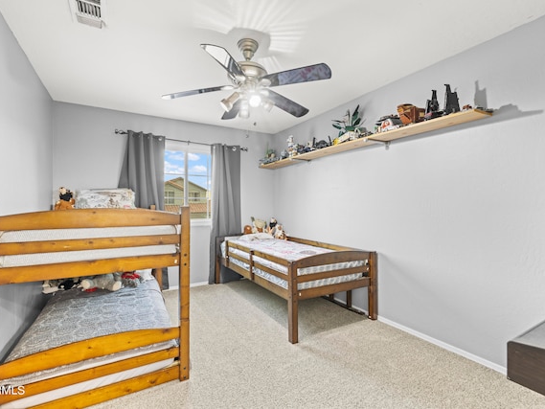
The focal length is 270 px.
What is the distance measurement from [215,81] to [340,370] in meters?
2.73

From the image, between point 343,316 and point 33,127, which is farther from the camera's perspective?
point 343,316

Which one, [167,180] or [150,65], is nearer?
[150,65]

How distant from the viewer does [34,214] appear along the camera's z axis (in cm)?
136

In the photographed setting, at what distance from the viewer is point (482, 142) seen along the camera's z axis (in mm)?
2143

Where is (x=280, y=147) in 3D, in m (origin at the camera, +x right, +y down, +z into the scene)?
(0.12, -0.97, 4.63)

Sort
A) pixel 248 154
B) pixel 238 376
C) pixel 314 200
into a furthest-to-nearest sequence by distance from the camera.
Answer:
pixel 248 154 > pixel 314 200 > pixel 238 376

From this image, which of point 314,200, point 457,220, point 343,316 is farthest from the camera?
point 314,200

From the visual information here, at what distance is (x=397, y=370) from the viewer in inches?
79.3

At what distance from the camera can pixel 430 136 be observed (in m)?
2.48

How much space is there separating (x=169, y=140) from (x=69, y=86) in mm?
1310

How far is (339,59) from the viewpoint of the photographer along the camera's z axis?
236cm

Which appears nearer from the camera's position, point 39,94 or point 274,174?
point 39,94

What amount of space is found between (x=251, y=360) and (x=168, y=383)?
62 centimetres

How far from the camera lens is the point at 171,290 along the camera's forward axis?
3809 millimetres

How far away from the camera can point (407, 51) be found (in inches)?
88.7

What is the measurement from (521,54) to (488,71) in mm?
190

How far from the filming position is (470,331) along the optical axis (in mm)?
2188

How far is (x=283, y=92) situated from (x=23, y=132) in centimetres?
239

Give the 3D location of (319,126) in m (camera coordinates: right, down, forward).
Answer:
(0.64, -1.07, 3.81)

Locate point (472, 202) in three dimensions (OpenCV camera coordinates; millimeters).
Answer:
(1559, -15, 2194)

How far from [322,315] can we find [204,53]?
2.81 metres

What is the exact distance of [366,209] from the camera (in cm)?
306
